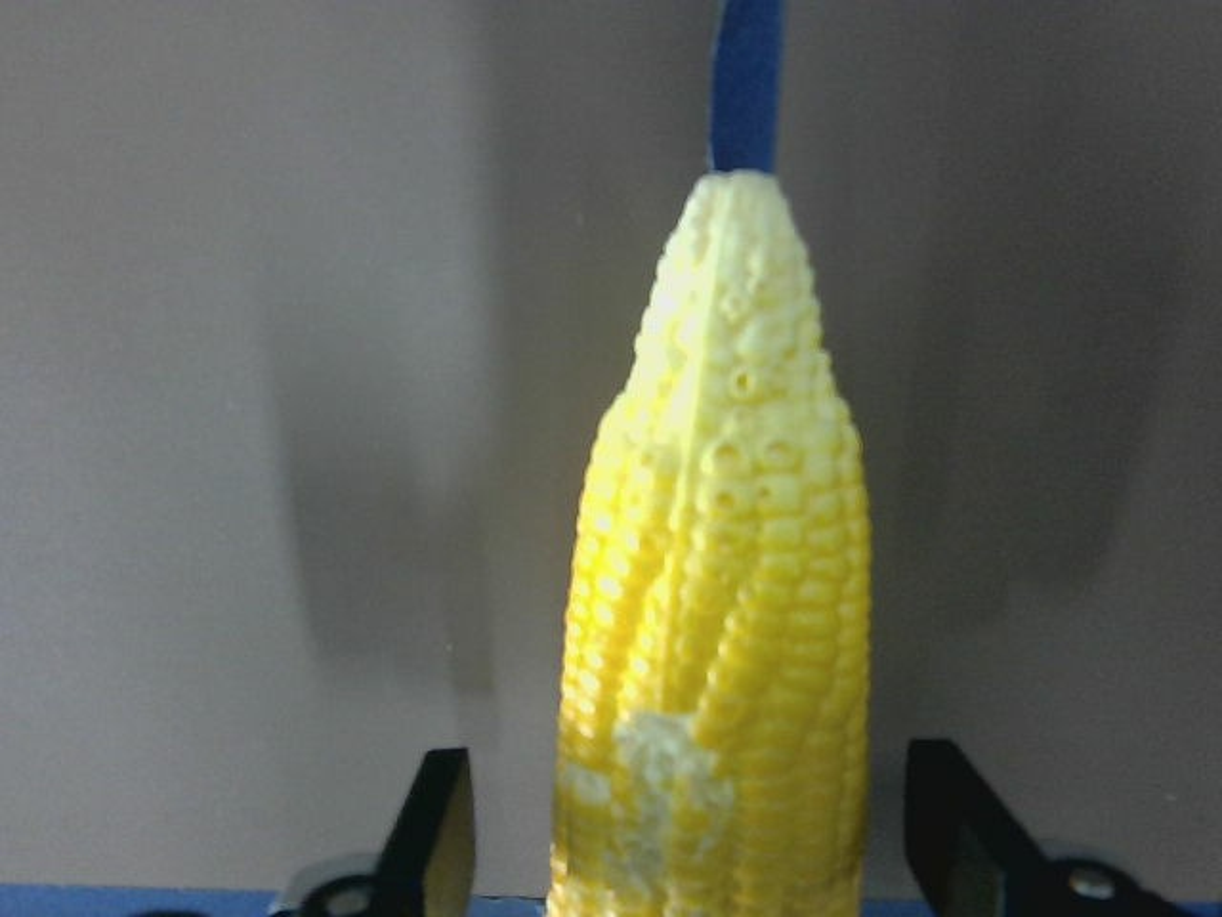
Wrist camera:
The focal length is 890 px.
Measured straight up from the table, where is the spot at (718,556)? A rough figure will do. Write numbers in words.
four centimetres
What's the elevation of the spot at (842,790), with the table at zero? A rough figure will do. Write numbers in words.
four centimetres
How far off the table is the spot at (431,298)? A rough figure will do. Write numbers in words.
zero centimetres
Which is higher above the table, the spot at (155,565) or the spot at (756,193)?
the spot at (756,193)
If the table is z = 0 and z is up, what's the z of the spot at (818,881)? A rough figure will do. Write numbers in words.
four centimetres
